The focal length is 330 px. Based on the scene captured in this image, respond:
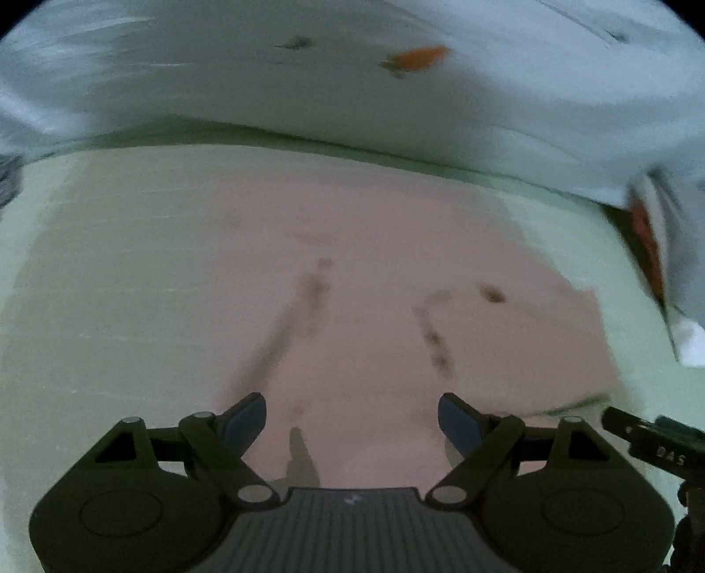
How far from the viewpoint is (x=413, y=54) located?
256 mm

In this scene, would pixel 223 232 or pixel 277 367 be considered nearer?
pixel 277 367

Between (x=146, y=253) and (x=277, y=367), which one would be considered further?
(x=146, y=253)

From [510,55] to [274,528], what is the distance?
420 millimetres

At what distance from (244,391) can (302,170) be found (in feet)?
0.846

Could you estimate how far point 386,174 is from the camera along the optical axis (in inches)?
14.57

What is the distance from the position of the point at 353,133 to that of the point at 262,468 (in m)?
0.380

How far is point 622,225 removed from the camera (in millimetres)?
494

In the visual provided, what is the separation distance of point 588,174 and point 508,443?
55.7 centimetres

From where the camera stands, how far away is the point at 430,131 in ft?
1.180

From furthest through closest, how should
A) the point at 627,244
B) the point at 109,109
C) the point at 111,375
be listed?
the point at 627,244 → the point at 109,109 → the point at 111,375

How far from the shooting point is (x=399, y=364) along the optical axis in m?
0.228

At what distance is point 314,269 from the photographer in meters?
0.266

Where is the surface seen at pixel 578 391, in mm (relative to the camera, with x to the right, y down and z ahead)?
(209, 71, 249)

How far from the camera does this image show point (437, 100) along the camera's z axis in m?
0.311

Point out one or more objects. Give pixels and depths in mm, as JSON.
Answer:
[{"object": "pink garment", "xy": [375, 273], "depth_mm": 273}, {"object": "green grid mat", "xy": [88, 265], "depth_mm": 228}]

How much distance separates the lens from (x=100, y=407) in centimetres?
17.0

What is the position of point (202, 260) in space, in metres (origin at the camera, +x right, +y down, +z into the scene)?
(-0.129, -0.046, 0.253)
